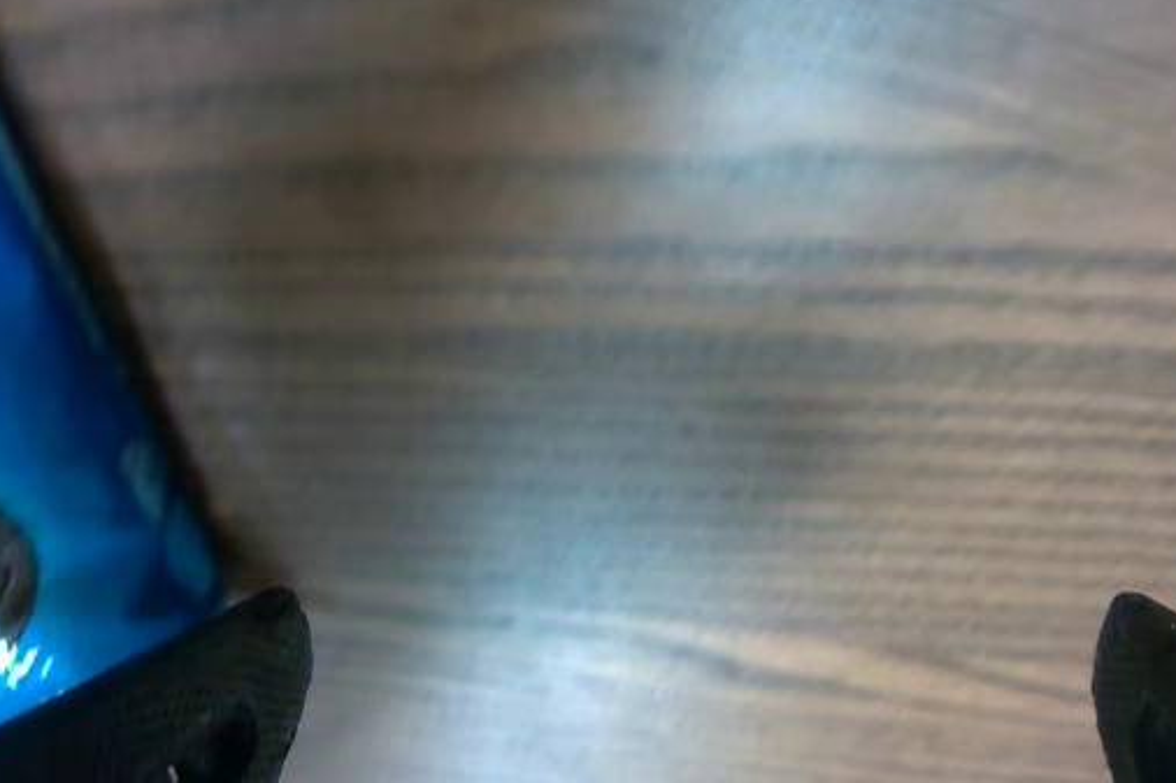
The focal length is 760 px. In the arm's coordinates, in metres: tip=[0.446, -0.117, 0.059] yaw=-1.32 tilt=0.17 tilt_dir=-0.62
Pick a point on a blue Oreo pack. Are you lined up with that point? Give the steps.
Blue Oreo pack: pixel (80, 582)
Going straight down, the gripper lands at: (645, 423)
Gap right in the picture ≈ -0.095 m
Gap up in the picture ≈ -0.011 m
Picture right, in the arm's axes = (cos(yaw), sin(yaw)) = (cos(-1.32), sin(-1.32)) = (0.248, -0.969)
Picture up, in the arm's axes = (-sin(yaw), cos(yaw)) = (0.969, 0.248)
Move = gap right * picture right + gap up * picture up = -0.095 * (0.248, -0.969) + (-0.011) * (0.969, 0.248) = (-0.034, 0.089) m
Target = tip + move = (0.446, -0.117) + (-0.034, 0.089) = (0.412, -0.028) m
Length of the move = sqrt((-0.034)^2 + 0.089^2) = 0.095 m
Lined up (within 0.02 m)? 0.095 >= 0.02, so no
